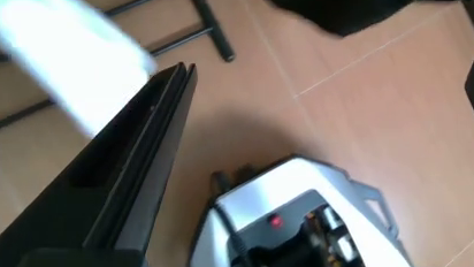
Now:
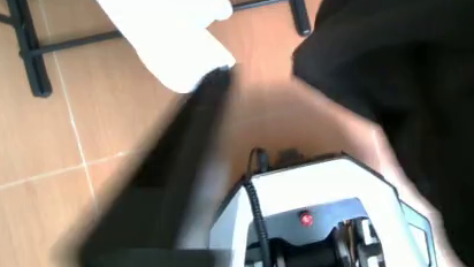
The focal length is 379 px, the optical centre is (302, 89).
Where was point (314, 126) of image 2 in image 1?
[260, 140]
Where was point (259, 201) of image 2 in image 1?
[230, 219]
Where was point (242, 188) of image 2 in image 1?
[211, 210]
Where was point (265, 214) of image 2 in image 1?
[238, 229]
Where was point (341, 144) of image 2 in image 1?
[288, 146]
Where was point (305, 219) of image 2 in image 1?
[275, 221]
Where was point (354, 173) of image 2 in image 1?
[306, 168]
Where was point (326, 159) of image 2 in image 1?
[279, 163]
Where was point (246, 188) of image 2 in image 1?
[216, 209]
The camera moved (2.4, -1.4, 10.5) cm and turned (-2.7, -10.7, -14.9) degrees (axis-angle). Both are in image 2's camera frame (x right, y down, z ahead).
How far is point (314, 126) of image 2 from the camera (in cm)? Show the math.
Match in image 1: (260, 140)
Lens distortion: small
With the camera's turn undone = (260, 140) rotated by (2.7, 10.7, 14.9) degrees = (321, 119)
Shift in x = 321 - 314 = 7 px, too small to triangulate
Estimated depth: about 115.0 cm
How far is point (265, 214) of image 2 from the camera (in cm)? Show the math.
Match in image 1: (238, 229)
Lens distortion: small
With the camera's turn undone = (238, 229) rotated by (2.7, 10.7, 14.9) degrees = (279, 195)
Shift in y = 195 - 214 = -19 px
Pixels from centre = 195 - 89 = 106 px
Depth = (focal length * move down - pixels from centre * move ahead) / shift = (379 * (-1.4) - 106 * 10.5) / (-19) = (-530.6 - 1113) / (-19) = -1643.6 / (-19) = 86.5 cm
